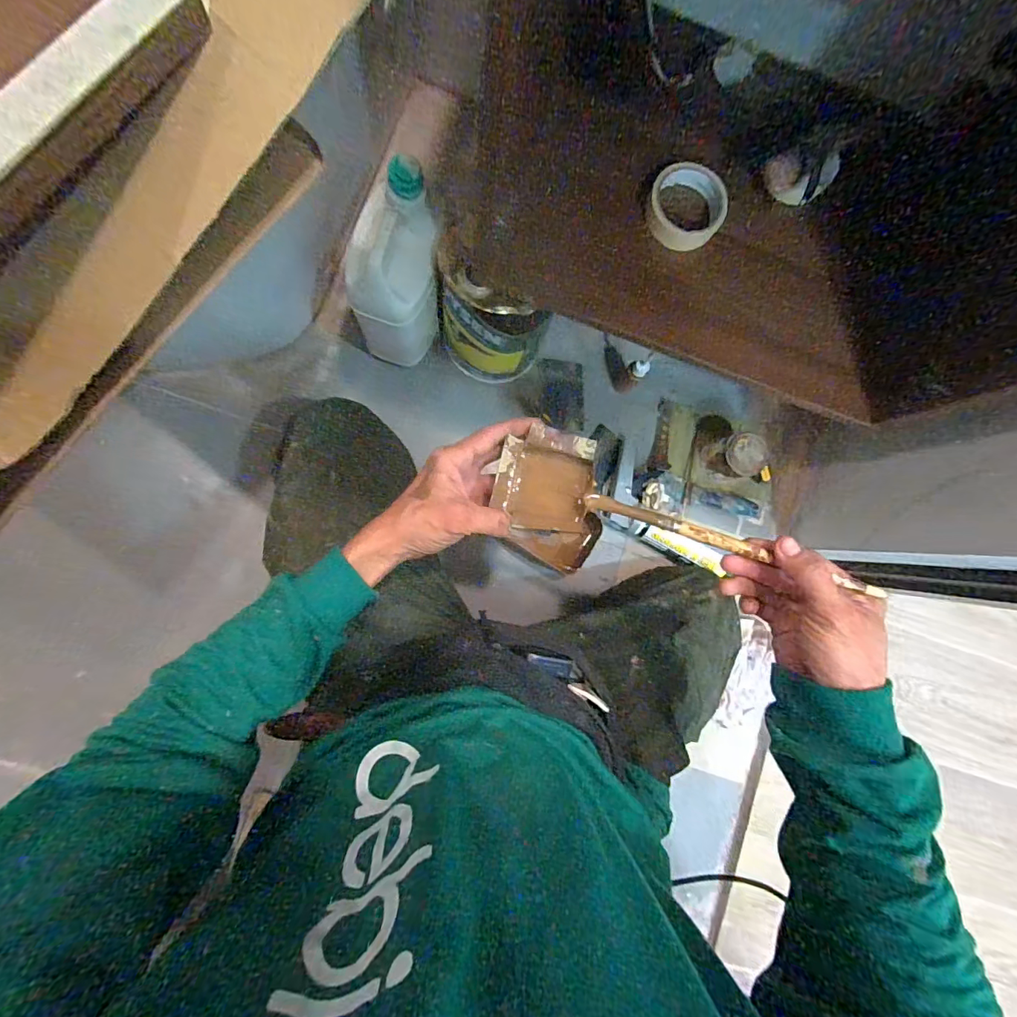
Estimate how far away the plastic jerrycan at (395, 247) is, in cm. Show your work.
Opposite edges: (394, 155), (394, 365)
Physical size across the line of sight ~ 29.3 cm
Size in pixels = 365 - 155 = 210 px
Focal length ~ 470 px
Distance from the camera = focal length * physical size / size in pixels = 470 * 29.3 / 210 = 65.6 cm
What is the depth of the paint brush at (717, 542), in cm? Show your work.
Opposite edges: (585, 497), (886, 594)
Physical size across the line of sight ~ 23.9 cm
Size in pixels = sqrt((886 - 585)**2 + (594 - 497)**2) = 316 px
Distance from the camera = focal length * physical size / size in pixels = 470 * 23.9 / 316 = 35.5 cm
